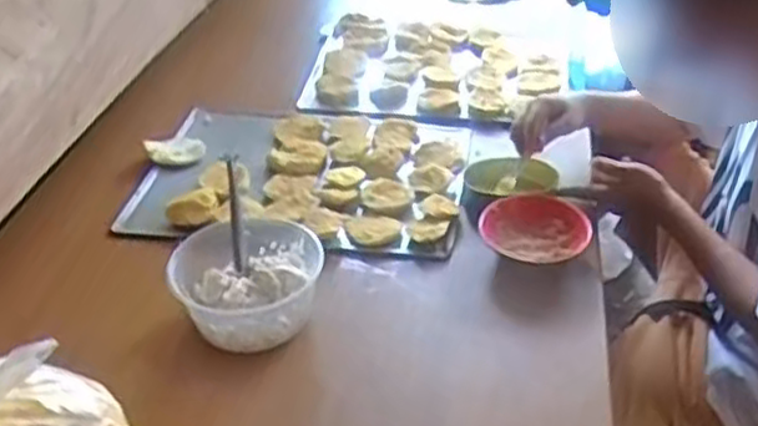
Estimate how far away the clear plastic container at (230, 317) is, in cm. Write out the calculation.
Endpoints: (165, 270), (322, 270)
True size ≈ 19.1 cm
Apparent size = 322 - 165 = 157 px
Focal length ≈ 840 px
Distance from the camera = focal length × true size / apparent size = 840 × 19.1 / 157 = 102.2 cm
